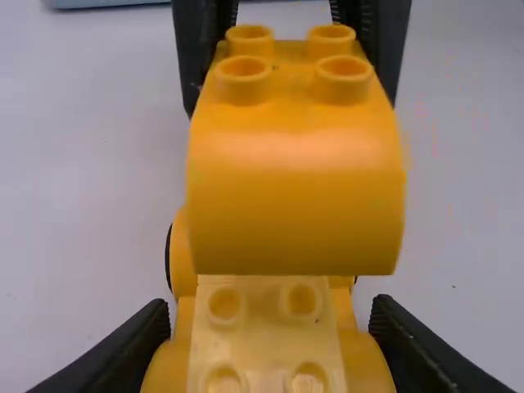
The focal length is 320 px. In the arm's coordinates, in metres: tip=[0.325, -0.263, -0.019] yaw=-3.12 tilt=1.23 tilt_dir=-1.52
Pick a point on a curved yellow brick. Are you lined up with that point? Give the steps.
Curved yellow brick: at (291, 188)
Where the gripper would land, going straight down: (270, 315)
Offset right in the picture ≈ 0.008 m
Offset up in the picture ≈ -0.007 m, ignoring height (the point only appears above the landing spot because of the viewpoint)
Picture right, in the arm's axes = (cos(yaw), sin(yaw)) = (cos(-3.12), sin(-3.12)) = (-1.000, -0.022)
Picture up, in the arm's axes = (-sin(yaw), cos(yaw)) = (0.022, -1.000)
Move = offset right · picture right + offset up · picture up = 0.008 · (-1.000, -0.022) + (-0.007) · (0.022, -1.000) = (-0.008, 0.007) m
Target = tip + move = (0.325, -0.263) + (-0.008, 0.007) = (0.317, -0.256) m
Distance to move = √((-0.008)² + 0.007²) = 0.011 m
Lined up (within 0.02 m)? 0.011 < 0.02, so yes
